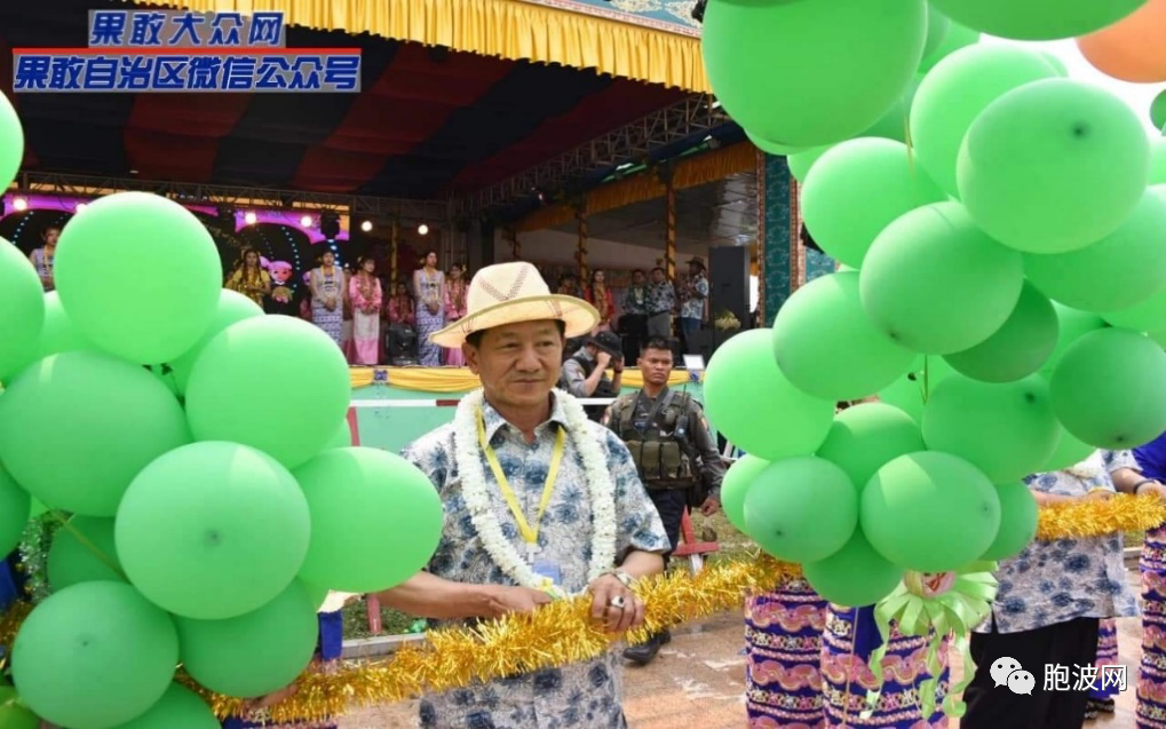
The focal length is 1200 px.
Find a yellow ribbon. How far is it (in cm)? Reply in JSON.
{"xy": [942, 624], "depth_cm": 212.8}
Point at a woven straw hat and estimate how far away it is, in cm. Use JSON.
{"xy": [514, 304], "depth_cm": 235.2}
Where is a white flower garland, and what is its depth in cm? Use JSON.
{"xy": [491, 520], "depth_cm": 226.7}
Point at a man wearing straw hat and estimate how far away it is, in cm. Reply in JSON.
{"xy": [529, 509], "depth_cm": 233.1}
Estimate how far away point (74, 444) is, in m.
1.542
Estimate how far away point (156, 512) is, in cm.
148.0
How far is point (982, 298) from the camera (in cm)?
159.5
